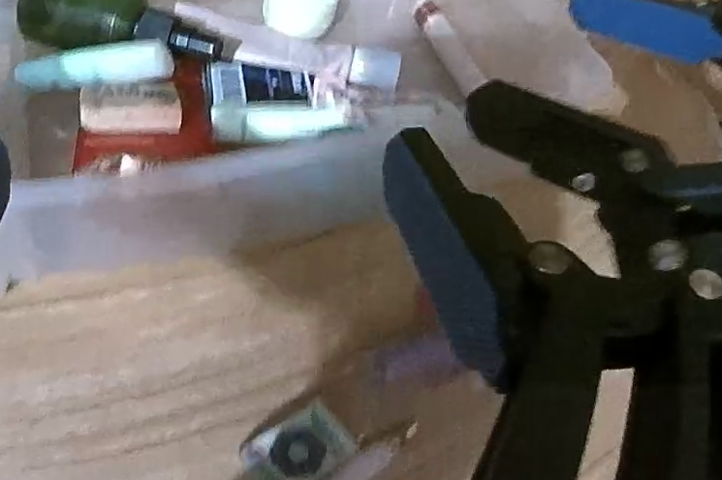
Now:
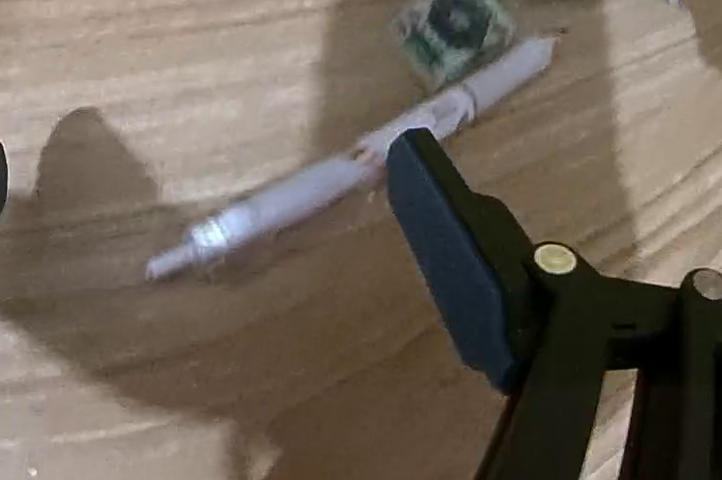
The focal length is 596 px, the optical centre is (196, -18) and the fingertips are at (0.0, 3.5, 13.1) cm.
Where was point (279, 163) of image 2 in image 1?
out of view
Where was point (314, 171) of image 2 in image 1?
out of view
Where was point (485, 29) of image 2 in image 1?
[322, 455]
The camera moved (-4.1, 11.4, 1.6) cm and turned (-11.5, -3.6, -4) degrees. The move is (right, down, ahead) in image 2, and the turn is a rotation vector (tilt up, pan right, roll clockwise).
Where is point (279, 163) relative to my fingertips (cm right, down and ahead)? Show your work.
Match in image 1: out of view, so can't triangulate
Depth by eye ≈ 14.3 cm
Right of the camera ≈ 2.1 cm
Down from the camera ≈ 4.5 cm
From the fingertips = (right, down, depth) - fingertips = (2.1, 4.5, 14.3) - (0.0, 3.5, 13.1) = (2.1, 1.0, 1.2) cm
If I closed now, would that point be between the fingertips? maybe
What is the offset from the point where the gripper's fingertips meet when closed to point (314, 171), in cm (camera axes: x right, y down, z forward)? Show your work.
Match in image 1: out of view, so can't triangulate
Depth by eye ≈ 13.2 cm
Right of the camera ≈ 2.8 cm
Down from the camera ≈ 4.4 cm
From the fingertips = (right, down, depth) - fingertips = (2.8, 4.4, 13.2) - (0.0, 3.5, 13.1) = (2.8, 0.9, 0.1) cm
If I closed now, would that point be between the fingertips? maybe
